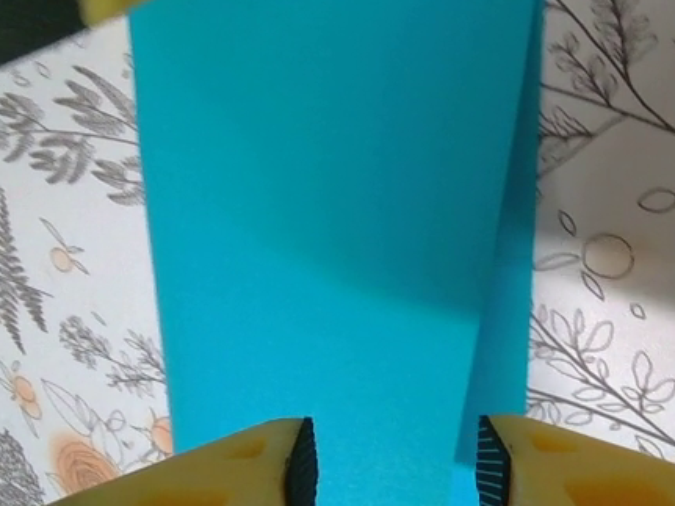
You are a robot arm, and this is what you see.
range to the surface at (592,323) = 5 inches
farther from camera (the surface at (96,235) vs the surface at (652,224)) = The surface at (96,235)
camera-nearest of the surface at (334,238) and the surface at (581,334) = The surface at (581,334)
the surface at (631,232) z-depth = 4 inches
the surface at (426,346) depth value = 5 inches
estimated 3D distance, the surface at (334,238) to the surface at (96,235) = 3 inches
point-to-point distance the surface at (592,323)–the surface at (652,224) = 1 inch
